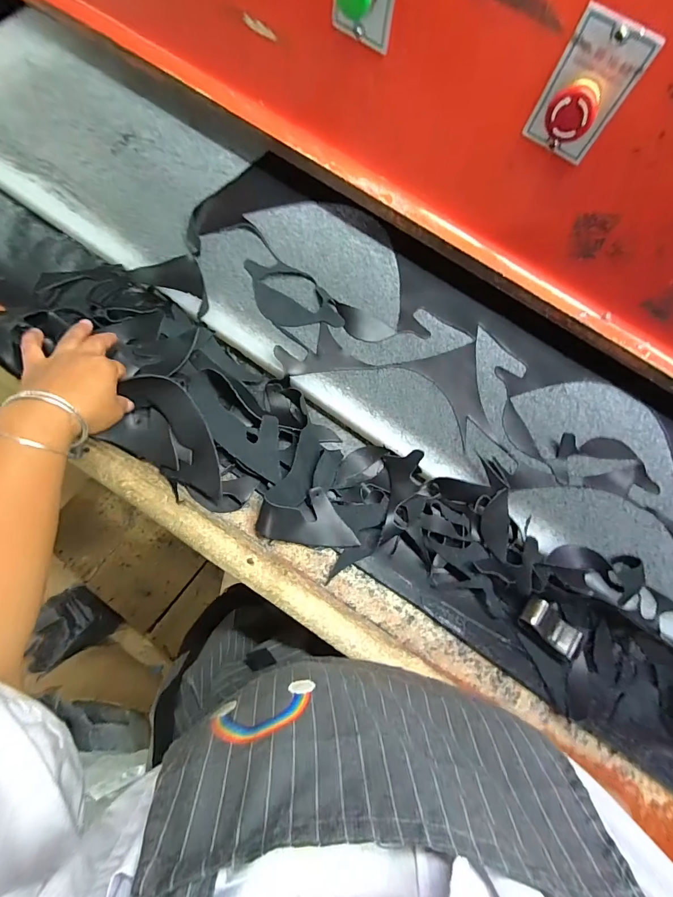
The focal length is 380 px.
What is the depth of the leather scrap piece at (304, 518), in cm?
46.7
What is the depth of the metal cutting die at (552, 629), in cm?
46.4
